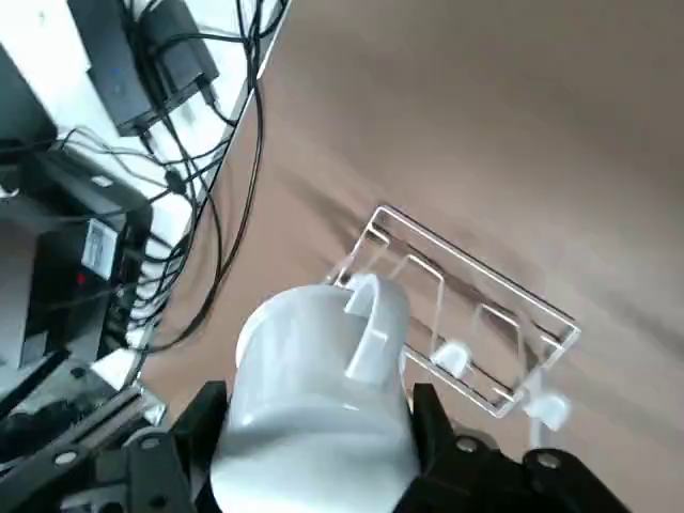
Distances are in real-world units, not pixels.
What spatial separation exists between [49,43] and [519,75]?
573mm

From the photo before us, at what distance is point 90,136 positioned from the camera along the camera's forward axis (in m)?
0.552

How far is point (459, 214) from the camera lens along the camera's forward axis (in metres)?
0.411

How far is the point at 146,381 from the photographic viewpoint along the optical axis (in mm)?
659

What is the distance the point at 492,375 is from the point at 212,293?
1.180ft

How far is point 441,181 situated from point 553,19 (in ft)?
0.518

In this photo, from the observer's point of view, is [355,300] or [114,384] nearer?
[355,300]

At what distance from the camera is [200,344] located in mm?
591

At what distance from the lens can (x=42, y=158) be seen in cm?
55.4

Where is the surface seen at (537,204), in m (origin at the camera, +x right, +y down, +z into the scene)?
(0.179, -0.054, 0.383)

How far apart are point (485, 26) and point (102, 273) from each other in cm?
53.0

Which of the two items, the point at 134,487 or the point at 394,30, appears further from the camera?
the point at 394,30

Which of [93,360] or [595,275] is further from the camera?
[93,360]

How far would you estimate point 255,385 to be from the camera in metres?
0.132

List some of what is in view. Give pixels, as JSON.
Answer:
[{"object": "white wire cup rack", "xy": [471, 321]}]

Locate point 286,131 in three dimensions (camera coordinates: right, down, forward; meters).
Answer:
(-0.062, -0.142, 0.450)

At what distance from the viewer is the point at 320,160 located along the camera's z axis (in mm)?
446

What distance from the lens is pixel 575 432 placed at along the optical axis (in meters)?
0.433
